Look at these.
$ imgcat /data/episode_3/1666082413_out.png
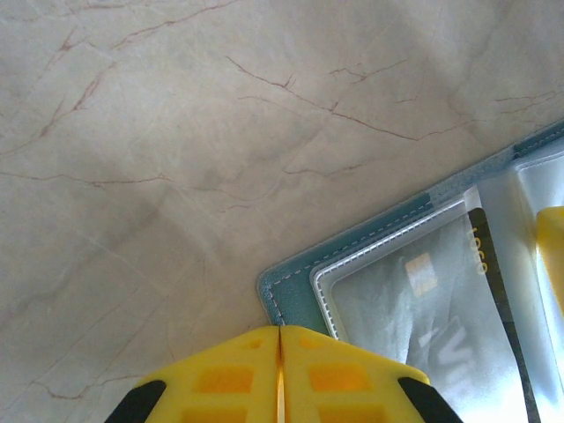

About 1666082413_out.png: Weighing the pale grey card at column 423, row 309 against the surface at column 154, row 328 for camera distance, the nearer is the surface at column 154, row 328.
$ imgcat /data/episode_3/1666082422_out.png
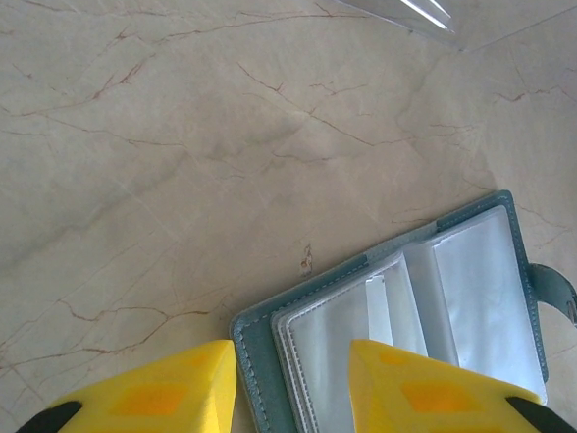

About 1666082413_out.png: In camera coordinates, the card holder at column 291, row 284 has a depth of 3.7 inches.
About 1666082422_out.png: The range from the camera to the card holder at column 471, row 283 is 6.4 inches.
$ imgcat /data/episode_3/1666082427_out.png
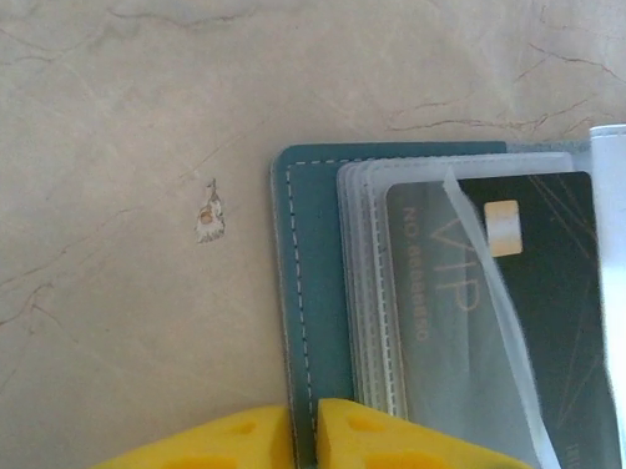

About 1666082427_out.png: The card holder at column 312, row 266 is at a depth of 3.6 inches.
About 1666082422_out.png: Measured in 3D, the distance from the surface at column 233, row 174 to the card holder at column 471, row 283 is 4.4 inches.
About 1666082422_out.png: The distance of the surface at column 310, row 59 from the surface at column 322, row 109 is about 0.7 inches.
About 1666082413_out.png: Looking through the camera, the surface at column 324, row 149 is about 3.7 inches away.
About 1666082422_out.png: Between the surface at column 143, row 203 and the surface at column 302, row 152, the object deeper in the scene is the surface at column 302, row 152.
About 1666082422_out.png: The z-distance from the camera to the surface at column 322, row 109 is 5.5 inches.
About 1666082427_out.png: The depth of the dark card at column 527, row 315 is 4.1 inches.
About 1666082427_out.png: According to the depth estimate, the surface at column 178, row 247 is 3.4 inches from the camera.
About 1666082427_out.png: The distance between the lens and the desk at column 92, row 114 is 3.2 inches.
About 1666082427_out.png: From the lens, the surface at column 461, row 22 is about 4.6 inches away.
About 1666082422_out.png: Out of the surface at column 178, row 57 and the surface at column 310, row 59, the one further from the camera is the surface at column 310, row 59.
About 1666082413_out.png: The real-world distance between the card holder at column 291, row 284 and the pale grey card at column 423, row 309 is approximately 1.7 inches.
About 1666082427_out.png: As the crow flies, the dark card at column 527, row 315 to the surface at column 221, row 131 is 2.9 inches.
